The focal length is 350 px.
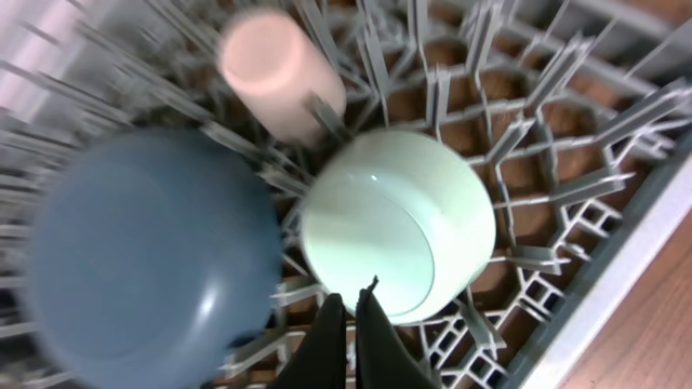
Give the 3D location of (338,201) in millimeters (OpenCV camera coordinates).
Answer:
(-2, 4, 182)

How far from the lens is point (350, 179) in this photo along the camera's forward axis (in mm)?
179

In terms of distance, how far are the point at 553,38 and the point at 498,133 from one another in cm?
8.0

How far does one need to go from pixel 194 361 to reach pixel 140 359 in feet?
0.11

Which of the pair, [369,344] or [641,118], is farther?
[641,118]

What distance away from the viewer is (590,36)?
245 mm

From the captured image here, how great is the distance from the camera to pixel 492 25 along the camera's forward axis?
0.726 ft

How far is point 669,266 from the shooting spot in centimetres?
24.4

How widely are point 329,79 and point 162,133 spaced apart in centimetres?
12.4

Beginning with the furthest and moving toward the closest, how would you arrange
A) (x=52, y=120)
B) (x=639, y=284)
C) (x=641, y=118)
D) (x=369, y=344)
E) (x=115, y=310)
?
(x=52, y=120) → (x=639, y=284) → (x=115, y=310) → (x=641, y=118) → (x=369, y=344)

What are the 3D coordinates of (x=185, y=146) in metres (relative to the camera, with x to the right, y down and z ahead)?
(-0.108, -0.032, 0.241)

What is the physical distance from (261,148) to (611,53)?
0.907 feet

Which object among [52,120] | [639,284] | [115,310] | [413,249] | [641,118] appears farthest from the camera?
[52,120]

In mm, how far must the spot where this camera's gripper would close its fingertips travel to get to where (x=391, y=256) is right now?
80

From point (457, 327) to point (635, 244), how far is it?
5.03 inches

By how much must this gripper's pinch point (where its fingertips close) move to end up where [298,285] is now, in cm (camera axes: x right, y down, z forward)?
(-2.8, 2.4, 12.8)

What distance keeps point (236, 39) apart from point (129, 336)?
0.20m

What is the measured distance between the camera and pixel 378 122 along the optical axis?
11.70 inches

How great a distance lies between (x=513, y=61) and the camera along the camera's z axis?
0.28m

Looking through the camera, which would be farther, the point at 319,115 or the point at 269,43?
the point at 319,115

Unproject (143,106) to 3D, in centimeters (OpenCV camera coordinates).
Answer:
(-20.0, -8.7, 34.9)

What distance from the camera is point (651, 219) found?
224 mm

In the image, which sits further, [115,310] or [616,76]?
[616,76]

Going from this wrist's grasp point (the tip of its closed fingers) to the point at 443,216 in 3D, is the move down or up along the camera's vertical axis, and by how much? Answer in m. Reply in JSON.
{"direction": "up", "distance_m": 0.024}

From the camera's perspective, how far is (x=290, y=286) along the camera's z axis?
0.22 meters

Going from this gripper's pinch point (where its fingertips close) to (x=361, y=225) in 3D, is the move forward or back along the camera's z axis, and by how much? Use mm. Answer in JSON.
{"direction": "forward", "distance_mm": 81}

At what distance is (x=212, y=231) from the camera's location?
218 millimetres
